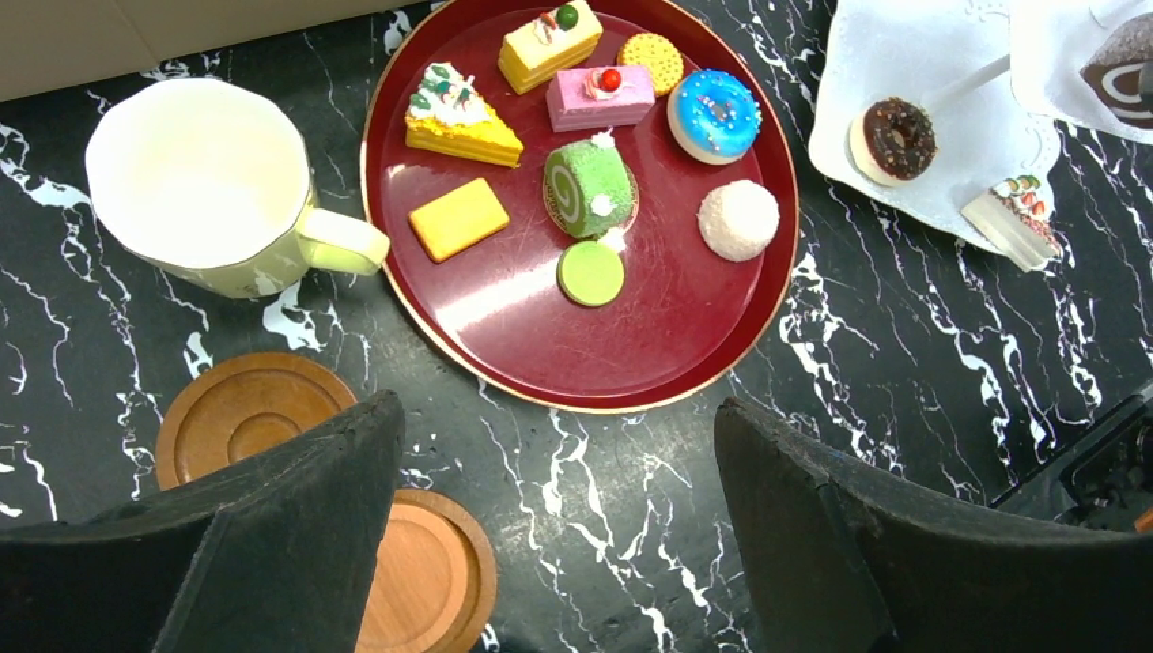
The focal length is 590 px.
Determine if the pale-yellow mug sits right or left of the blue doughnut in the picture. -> Left
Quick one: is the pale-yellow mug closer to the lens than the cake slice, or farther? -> Closer
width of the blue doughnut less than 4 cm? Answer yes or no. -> No
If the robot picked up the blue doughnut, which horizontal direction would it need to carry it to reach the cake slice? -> Right
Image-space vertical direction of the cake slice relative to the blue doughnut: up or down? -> Down
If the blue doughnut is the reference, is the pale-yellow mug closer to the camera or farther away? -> Closer
